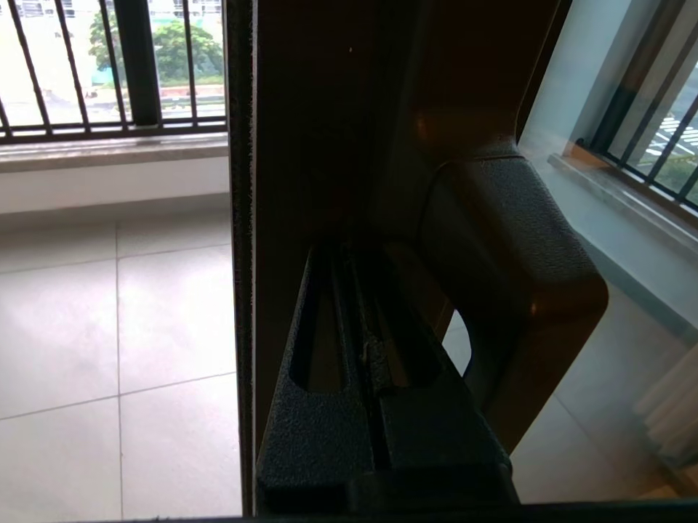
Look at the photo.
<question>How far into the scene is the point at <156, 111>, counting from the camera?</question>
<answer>I'd say 1.69 metres.</answer>
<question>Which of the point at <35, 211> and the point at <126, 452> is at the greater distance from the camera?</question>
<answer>That would be the point at <35, 211>.</answer>
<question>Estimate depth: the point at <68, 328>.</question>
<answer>1.33 metres, roughly.</answer>
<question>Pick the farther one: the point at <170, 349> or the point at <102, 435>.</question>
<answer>The point at <170, 349> is the farther one.</answer>
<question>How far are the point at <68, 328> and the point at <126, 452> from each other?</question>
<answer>About 0.47 metres.</answer>
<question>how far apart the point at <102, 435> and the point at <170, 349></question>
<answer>Just about 0.30 metres.</answer>
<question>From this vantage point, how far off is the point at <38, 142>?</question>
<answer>It's about 1.57 metres away.</answer>
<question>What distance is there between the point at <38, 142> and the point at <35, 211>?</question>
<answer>About 0.25 metres.</answer>
